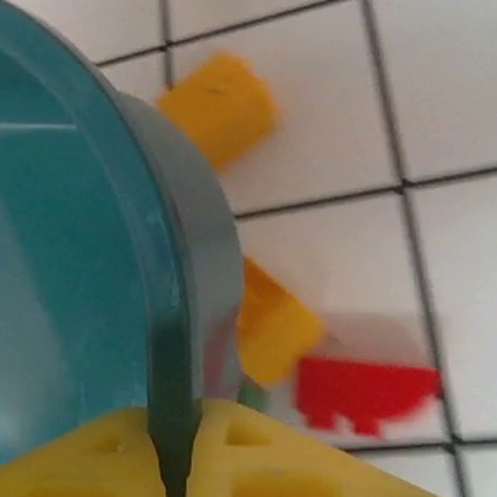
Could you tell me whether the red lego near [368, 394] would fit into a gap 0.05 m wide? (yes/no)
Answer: Yes.
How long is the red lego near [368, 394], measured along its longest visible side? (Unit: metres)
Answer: About 0.045 m.
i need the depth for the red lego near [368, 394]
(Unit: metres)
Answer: Roughly 0.246 m from the viewpoint.
